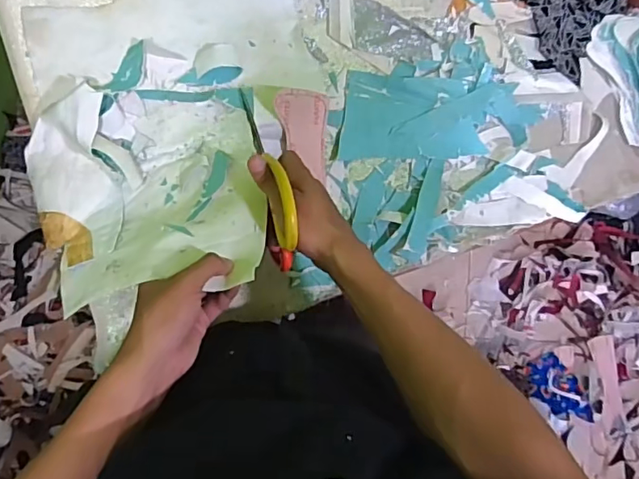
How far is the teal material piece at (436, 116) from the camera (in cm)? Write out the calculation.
Opposite edges: (342, 115), (534, 121)
True size parallel to the image plane ≈ 23.8 cm
Size in pixels = √((534 − 342)² + (121 − 115)²) = 192 px
Focal length ≈ 530 px
Depth = focal length × true size ÷ size in pixels = 530 × 23.8 ÷ 192 = 65.7 cm
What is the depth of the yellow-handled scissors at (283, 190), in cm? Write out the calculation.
Opposite edges: (250, 91), (285, 272)
True size parallel to the image plane ≈ 19.4 cm
Size in pixels = √((285 − 250)² + (272 − 91)²) = 184 px
Depth = focal length × true size ÷ size in pixels = 530 × 19.4 ÷ 184 = 55.9 cm
